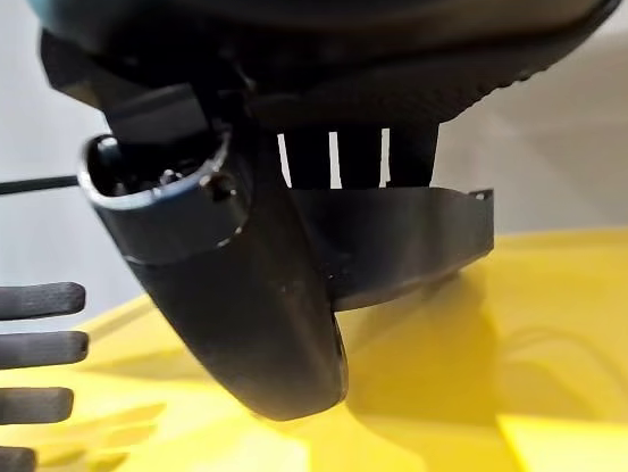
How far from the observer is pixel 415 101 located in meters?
0.07

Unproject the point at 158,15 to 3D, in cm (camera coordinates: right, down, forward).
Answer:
(-2.2, -3.0, 5.1)

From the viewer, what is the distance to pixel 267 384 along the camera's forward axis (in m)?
0.08

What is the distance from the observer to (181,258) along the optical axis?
0.06 m

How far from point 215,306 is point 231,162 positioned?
1.12 inches

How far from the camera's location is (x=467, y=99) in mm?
68

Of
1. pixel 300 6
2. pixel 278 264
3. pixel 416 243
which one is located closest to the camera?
pixel 300 6

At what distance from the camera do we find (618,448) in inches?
4.97

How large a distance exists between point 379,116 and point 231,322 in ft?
0.18

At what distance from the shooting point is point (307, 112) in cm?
6.9

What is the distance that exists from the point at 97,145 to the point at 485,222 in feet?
0.42

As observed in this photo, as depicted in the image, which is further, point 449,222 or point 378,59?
point 449,222

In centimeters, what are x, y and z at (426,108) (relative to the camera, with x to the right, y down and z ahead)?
(2.4, -2.7, 7.3)

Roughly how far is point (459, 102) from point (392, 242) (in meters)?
0.04

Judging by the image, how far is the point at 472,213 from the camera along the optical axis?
12.6 centimetres

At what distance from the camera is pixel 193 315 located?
0.07 m

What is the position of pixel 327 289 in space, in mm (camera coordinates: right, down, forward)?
(4, 14, 86)

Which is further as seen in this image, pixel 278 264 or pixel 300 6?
pixel 278 264

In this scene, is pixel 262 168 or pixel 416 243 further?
pixel 416 243

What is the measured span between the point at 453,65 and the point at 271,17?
0.095ft

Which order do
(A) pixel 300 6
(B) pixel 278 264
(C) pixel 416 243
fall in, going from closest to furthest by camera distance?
1. (A) pixel 300 6
2. (B) pixel 278 264
3. (C) pixel 416 243

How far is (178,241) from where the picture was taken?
0.06m
